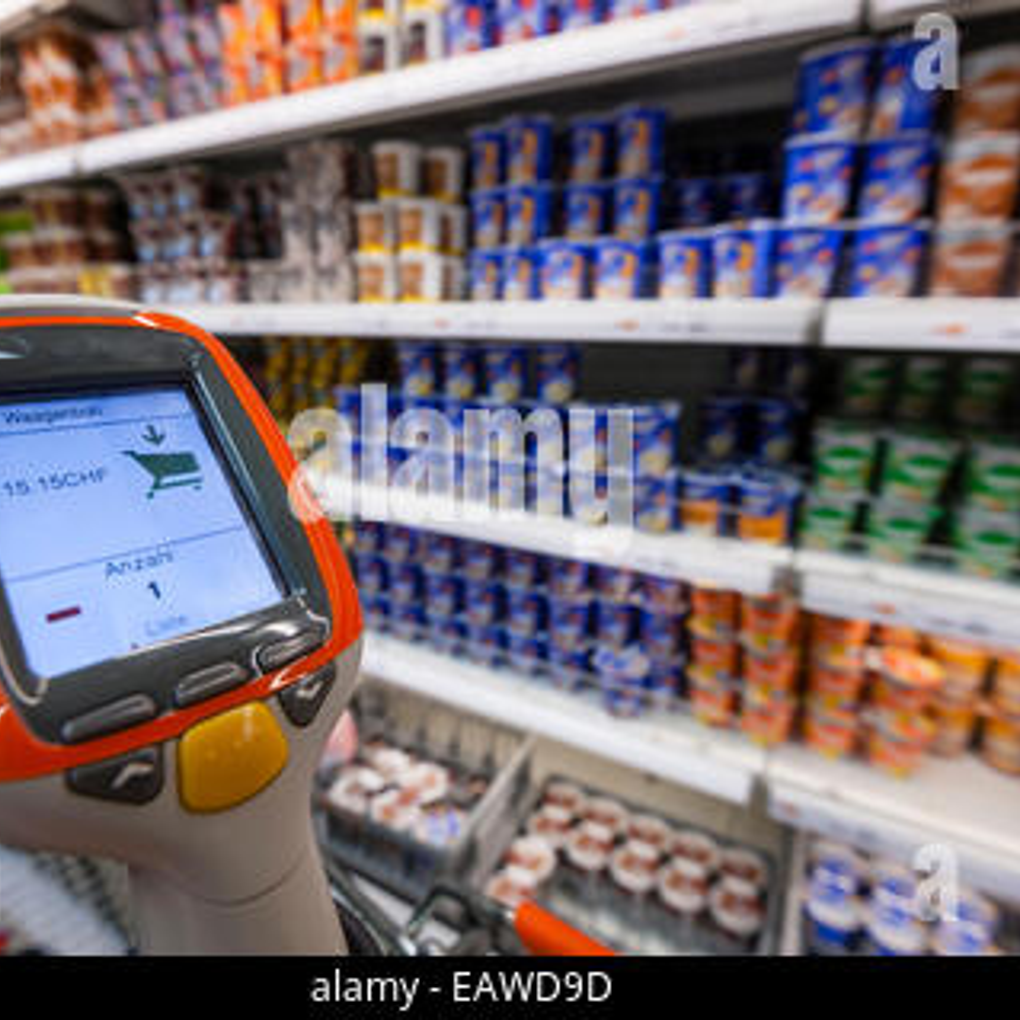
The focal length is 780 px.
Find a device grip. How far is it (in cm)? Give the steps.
Pixel: (241, 922)
Opposite edges: (135, 919), (337, 916)
Size in pixels = sqrt((337 - 135)**2 + (919 - 916)**2) = 202 px
Actual size ~ 4.0 cm
Distance = focal length * actual size / size in pixels = 780 * 4.0 / 202 = 15.4 cm
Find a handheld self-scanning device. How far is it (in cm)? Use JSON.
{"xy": [103, 605], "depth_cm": 14.6}
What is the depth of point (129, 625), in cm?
14.8
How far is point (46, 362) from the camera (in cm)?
15.4
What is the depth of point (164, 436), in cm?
16.5
